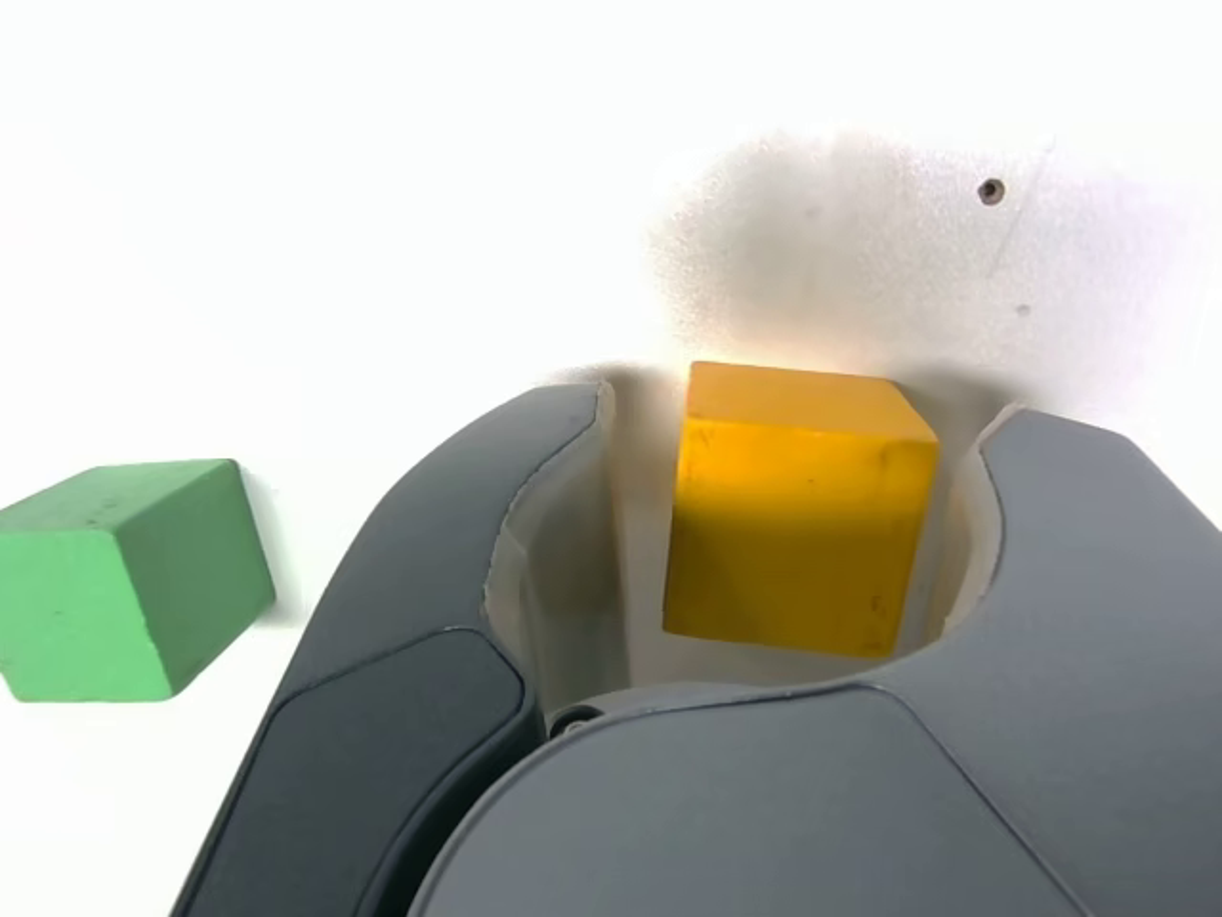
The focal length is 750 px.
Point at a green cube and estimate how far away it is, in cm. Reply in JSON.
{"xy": [130, 579], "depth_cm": 14.5}
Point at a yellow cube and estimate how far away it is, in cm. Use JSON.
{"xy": [799, 505], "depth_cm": 12.0}
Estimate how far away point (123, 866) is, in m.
0.235
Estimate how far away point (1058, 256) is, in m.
0.137
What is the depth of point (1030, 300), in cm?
14.1
